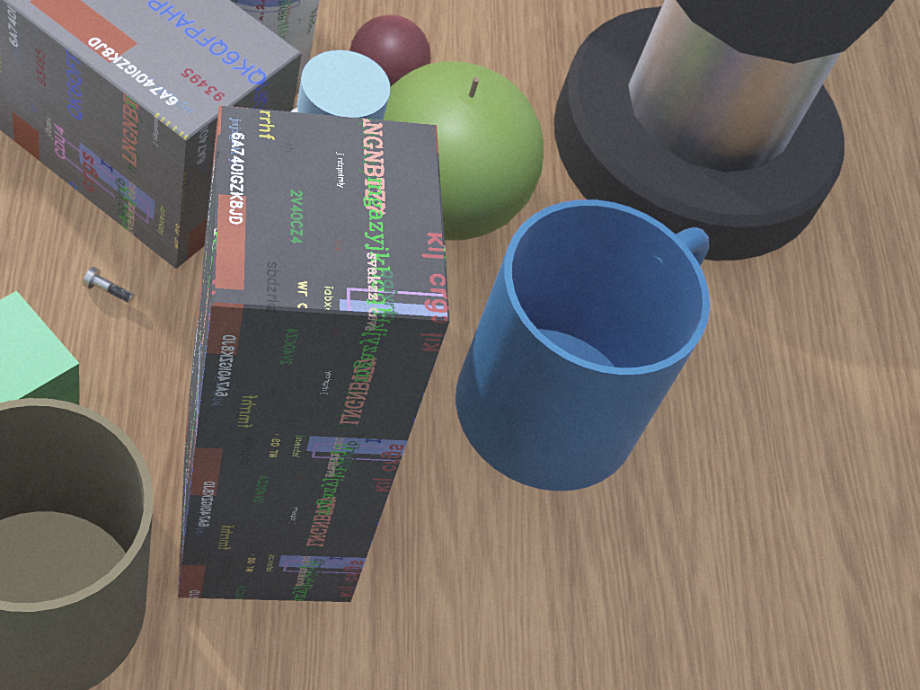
<question>What's the camera's distance to the mug at (596, 314)? In cm, please.</question>
<answer>66.3</answer>
<question>which is nearer, the box at (307, 348) or the bolt at (106, 285)</question>
<answer>box</answer>
<question>How far back from the spot at pixel (41, 626) is the spot at pixel (680, 473) along the optical axis? In cm, please.</question>
<answer>16.8</answer>
<question>Looking at this photo, what's the depth of the ball at (393, 45)? In cm, please.</question>
<answer>71.1</answer>
<question>I want to know how far the spot at pixel (648, 1) is from the camera. In cm, please.</question>
<answer>82.0</answer>
<question>If I'm looking through this camera, how far away is the spot at pixel (480, 545)? In cm, please.</question>
<answer>61.9</answer>
